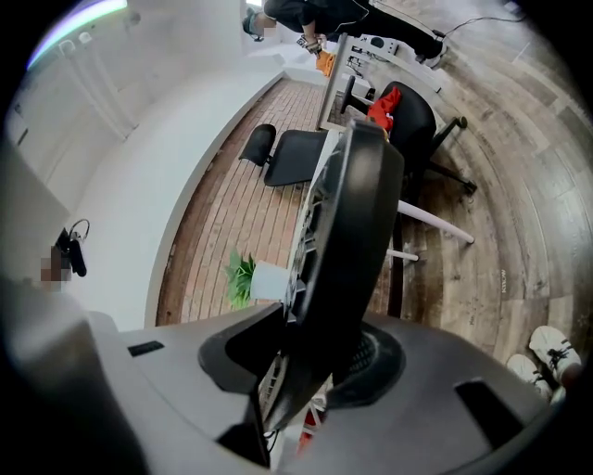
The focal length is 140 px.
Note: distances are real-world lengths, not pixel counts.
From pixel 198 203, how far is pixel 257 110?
110.9 centimetres

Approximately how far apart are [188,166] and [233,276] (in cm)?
80.8

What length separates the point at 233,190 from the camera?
2.656 feet

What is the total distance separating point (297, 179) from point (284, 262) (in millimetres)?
444

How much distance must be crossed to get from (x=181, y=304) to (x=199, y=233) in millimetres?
418

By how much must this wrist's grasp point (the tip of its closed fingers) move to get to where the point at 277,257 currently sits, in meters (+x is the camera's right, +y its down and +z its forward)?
(-0.107, 0.057, 0.627)

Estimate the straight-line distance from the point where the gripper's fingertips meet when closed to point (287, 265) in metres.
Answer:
0.629

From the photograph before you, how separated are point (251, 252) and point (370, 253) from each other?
730 mm

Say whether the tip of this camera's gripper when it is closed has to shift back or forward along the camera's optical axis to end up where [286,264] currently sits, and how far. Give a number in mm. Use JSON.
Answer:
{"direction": "forward", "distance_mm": 622}

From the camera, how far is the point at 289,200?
2.738 feet

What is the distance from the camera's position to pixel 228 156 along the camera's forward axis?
881 mm

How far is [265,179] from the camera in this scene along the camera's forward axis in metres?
0.773

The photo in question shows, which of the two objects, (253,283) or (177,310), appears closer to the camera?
(253,283)

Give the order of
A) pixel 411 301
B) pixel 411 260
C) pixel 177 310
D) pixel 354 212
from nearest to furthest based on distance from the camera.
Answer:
1. pixel 354 212
2. pixel 177 310
3. pixel 411 301
4. pixel 411 260

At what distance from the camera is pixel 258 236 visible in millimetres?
751

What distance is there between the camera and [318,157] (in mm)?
742

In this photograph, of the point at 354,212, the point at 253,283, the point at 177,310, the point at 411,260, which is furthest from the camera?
the point at 411,260

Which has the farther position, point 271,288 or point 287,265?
point 287,265

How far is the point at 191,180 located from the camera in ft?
2.226

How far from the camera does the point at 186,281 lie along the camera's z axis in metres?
0.630

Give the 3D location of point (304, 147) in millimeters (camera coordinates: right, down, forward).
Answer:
(33, -559, 789)

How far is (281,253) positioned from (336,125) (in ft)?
3.873

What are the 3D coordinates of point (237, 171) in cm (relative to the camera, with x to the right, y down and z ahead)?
(-41.4, -44.2, 85.3)

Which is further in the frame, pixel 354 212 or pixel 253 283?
pixel 253 283

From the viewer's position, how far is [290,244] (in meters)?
0.761

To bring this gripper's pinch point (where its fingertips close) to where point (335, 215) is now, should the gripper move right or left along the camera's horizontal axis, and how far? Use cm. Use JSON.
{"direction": "right", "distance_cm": 2.1}

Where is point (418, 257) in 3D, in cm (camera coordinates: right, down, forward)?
(73.8, 12.9, 71.0)
